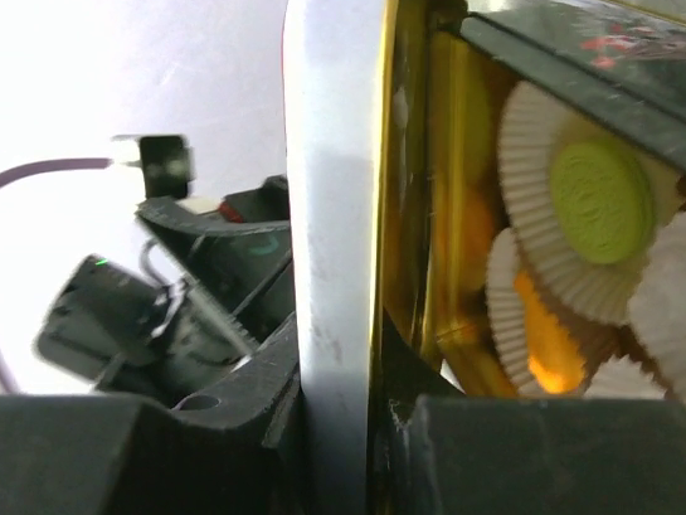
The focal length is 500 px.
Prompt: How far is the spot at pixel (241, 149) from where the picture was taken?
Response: 20.1 inches.

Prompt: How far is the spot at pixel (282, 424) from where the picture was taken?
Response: 2.9 inches.

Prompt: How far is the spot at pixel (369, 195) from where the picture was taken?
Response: 3.1 inches.

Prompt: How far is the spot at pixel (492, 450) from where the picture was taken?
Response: 1.2 inches.

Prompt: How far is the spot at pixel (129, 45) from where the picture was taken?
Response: 17.4 inches.

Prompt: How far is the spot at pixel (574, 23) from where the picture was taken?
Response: 5.3 inches.

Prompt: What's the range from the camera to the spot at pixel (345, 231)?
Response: 3.1 inches.

